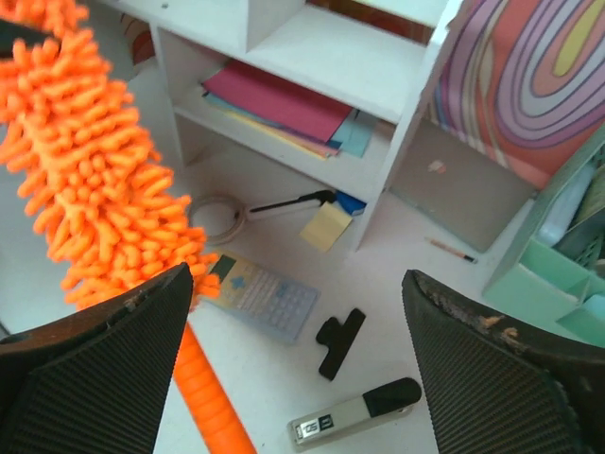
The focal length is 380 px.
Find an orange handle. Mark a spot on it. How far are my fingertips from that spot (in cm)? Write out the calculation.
Where the fingertips would meet: at (297, 274), depth ≈ 14.9 cm
Orange handle: at (215, 416), depth ≈ 23.9 cm
Forward = object depth - fingertip depth = 23.9 - 14.9 = 9.0 cm
Right of the fingertips ≈ -5.4 cm
Down from the fingertips ≈ 10.2 cm
Total distance = sqrt(forward^2 + right^2 + down^2) = sqrt(9.0^2 + (-5.4)^2 + 10.2^2) = 14.6 cm
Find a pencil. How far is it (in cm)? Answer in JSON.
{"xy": [433, 241], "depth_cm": 59.3}
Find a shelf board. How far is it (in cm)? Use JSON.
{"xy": [364, 66], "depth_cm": 41.6}
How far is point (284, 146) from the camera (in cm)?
50.8
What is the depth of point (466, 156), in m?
0.705
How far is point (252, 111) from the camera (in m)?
0.523
